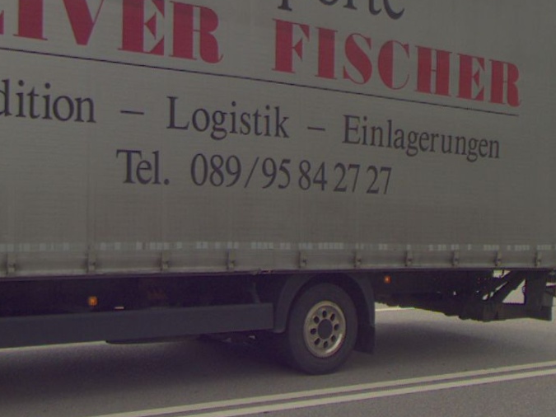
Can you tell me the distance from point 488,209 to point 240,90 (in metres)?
3.05

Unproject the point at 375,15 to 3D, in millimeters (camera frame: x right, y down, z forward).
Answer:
(821, -1603, 7104)

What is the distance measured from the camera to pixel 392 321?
743 cm

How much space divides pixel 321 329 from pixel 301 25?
11.5 ft

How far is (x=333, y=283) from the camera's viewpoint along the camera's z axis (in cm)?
789

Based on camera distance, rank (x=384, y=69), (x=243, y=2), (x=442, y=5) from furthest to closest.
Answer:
1. (x=442, y=5)
2. (x=384, y=69)
3. (x=243, y=2)

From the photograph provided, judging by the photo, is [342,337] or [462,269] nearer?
[462,269]

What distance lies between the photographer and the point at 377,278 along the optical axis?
728 cm

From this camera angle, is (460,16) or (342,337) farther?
(342,337)

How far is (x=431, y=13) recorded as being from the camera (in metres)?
7.60

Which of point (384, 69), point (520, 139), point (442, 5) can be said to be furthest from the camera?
point (520, 139)

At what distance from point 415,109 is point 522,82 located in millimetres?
1601

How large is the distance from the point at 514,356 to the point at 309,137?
300 centimetres

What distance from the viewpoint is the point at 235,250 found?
20.5 feet

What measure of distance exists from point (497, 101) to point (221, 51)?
3.21 m

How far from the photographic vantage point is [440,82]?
761 cm

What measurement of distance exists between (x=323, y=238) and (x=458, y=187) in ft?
5.35

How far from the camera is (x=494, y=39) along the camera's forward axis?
26.6 ft

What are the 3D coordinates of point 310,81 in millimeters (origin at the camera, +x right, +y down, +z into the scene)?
(260, -980, 6618)

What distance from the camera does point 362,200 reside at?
710 centimetres

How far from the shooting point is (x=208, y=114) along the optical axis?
6160mm

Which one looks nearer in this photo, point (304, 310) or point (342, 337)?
point (304, 310)

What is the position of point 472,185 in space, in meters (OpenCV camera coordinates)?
(1.81, -0.21, 7.94)
